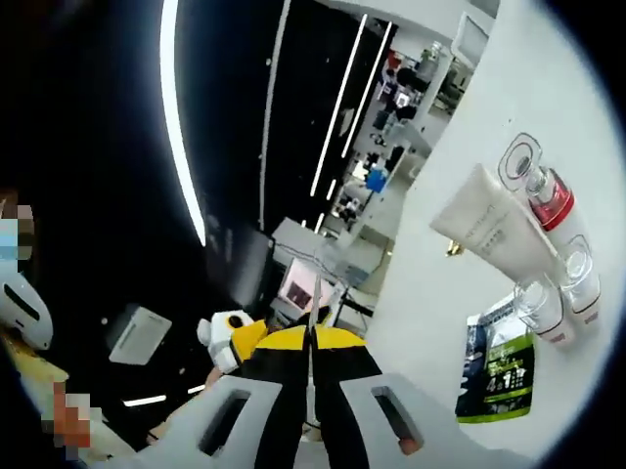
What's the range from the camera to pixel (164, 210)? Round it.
201 cm

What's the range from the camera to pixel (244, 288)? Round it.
97 cm

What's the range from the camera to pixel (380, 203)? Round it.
277 cm

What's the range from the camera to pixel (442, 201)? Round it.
56 cm

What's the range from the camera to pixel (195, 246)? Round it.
275 cm

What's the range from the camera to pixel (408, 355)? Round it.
34 cm

